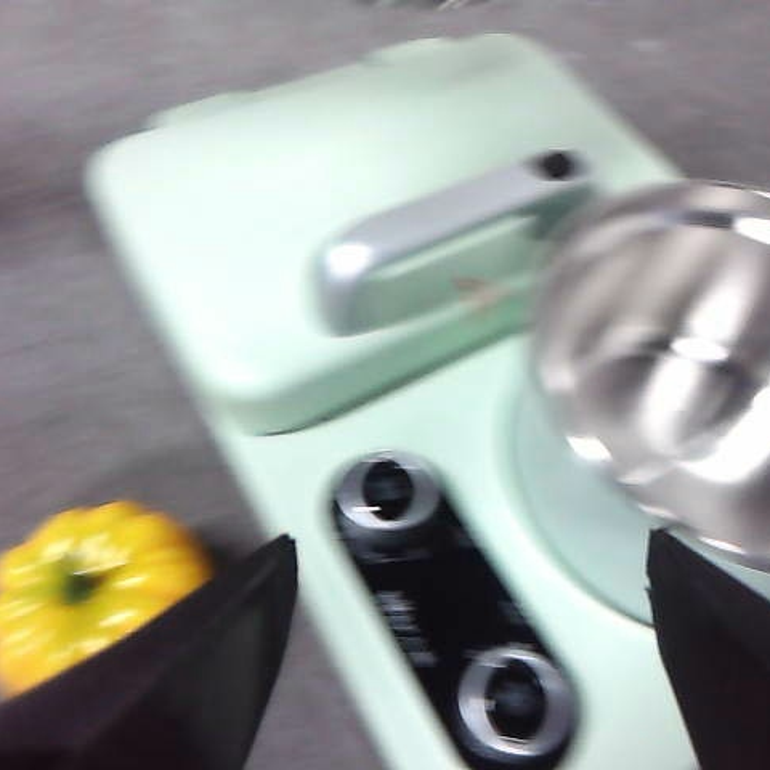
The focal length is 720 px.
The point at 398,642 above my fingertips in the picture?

No.

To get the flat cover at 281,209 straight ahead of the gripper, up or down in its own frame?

Shift up.

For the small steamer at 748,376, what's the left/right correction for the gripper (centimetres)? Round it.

Close to 11 cm right.

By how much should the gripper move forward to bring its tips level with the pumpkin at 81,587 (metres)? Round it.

Roughly 0.12 m.

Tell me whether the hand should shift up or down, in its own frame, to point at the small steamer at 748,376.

It's down.

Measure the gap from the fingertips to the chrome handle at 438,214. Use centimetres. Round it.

The gap is 19 cm.

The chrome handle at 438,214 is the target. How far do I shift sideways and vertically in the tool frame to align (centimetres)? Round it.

Move 1 cm left and 3 cm up.

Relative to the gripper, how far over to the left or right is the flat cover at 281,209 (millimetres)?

Something like 87 mm left.

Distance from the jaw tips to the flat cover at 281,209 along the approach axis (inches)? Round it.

About 9 in, forward only.

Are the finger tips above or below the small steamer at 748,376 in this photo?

The finger tips appear below the small steamer at 748,376 in the photo.

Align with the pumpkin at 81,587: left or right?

Left.

